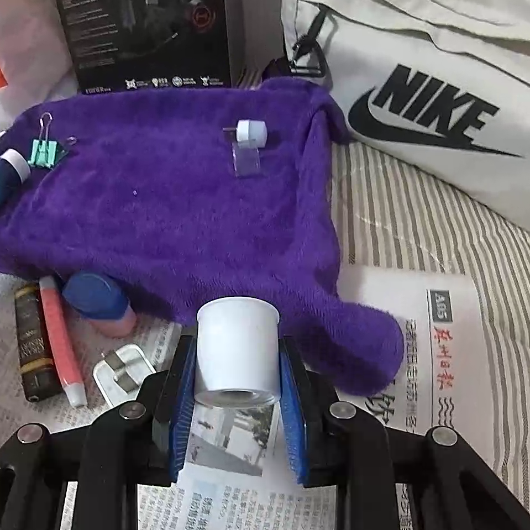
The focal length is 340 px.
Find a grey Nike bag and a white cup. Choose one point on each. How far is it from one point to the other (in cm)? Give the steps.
Grey Nike bag: pixel (450, 66), depth: about 17.5 cm
White cup: pixel (237, 331), depth: about 10.5 cm
Gap across the image: about 21.6 cm
Depth gap = 17.5 - 10.5 = 7.0 cm
Total distance = sqrt(gap across the image^2 + depth gap^2) = sqrt(21.6^2 + 7.0^2) = 22.7 cm
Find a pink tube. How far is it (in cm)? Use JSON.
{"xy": [59, 341], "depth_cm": 16.0}
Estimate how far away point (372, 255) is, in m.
0.202
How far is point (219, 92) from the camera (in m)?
0.284
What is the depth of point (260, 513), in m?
0.117
